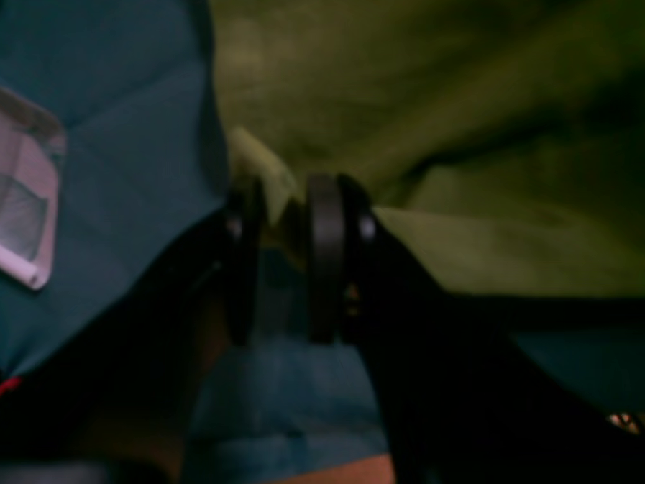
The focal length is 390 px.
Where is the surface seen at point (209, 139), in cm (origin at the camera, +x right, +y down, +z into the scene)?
(-5.1, -4.6, 17.1)

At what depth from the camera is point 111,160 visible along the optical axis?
0.632 feet

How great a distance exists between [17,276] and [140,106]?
12.7 centimetres

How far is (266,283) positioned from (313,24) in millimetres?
104

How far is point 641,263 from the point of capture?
125 mm

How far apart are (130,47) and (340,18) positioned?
0.106 m

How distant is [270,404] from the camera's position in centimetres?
17.8

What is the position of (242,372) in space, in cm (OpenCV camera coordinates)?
(-3.8, 6.1, 18.1)

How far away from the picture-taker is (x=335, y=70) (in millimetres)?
142

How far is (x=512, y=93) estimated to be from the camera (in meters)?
0.126

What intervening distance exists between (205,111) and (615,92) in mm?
148

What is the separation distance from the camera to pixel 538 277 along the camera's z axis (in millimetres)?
131

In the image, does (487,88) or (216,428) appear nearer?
(487,88)

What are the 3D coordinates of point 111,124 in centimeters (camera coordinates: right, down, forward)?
(-10.7, -6.0, 19.0)

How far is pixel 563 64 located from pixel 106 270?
8.58 inches

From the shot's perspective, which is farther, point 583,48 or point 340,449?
point 340,449

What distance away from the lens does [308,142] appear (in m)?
0.149

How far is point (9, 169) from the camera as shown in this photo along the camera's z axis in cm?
21.9

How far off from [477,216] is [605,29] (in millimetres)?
63

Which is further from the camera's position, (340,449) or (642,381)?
(340,449)

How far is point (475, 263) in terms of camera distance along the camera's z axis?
0.133 meters
